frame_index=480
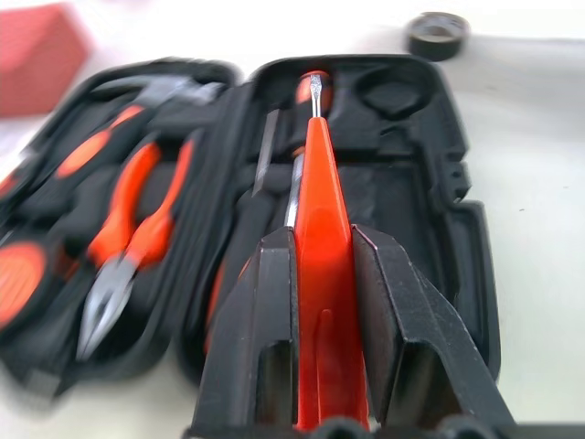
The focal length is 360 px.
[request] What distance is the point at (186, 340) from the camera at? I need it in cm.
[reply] 16.1
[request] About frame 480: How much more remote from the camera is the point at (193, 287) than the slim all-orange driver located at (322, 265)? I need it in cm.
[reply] 8.7
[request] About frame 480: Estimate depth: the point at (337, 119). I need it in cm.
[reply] 23.8
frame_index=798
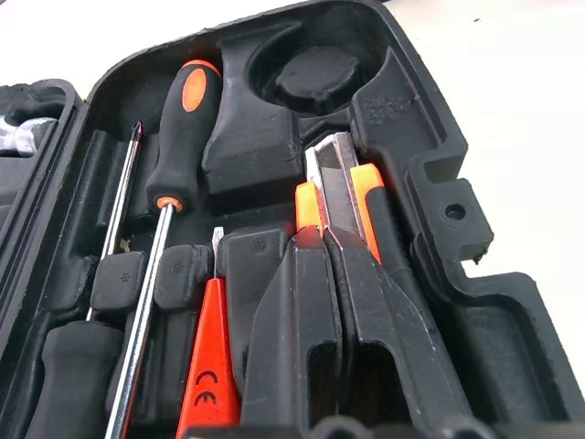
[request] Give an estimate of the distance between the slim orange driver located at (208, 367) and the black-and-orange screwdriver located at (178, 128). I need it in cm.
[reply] 9.3
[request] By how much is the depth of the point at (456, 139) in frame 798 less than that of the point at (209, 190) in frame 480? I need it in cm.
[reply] 10.4
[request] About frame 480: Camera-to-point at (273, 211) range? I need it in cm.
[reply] 20.3
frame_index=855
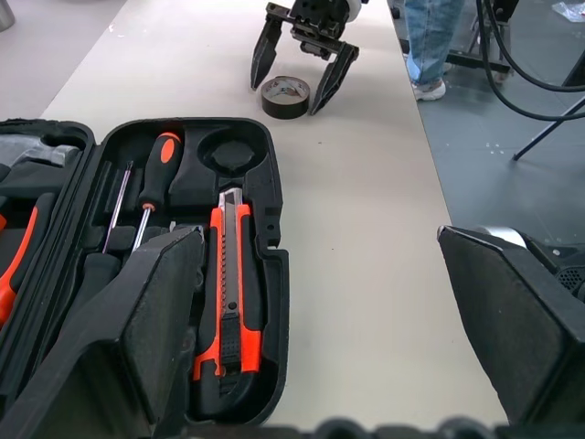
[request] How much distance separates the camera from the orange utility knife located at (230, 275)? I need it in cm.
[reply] 23.1
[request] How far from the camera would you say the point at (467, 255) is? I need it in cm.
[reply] 8.8
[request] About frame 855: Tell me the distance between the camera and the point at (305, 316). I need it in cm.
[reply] 24.0
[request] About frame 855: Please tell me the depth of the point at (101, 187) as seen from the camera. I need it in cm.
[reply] 27.0
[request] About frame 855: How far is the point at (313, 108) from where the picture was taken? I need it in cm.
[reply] 37.0
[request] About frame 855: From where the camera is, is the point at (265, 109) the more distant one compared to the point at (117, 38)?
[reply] no
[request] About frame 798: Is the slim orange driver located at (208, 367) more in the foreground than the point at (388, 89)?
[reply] yes
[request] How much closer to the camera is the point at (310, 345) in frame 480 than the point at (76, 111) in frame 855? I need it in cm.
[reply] 28.9
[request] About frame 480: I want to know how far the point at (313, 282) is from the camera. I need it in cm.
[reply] 8.6
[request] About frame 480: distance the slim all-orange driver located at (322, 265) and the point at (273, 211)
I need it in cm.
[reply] 11.8
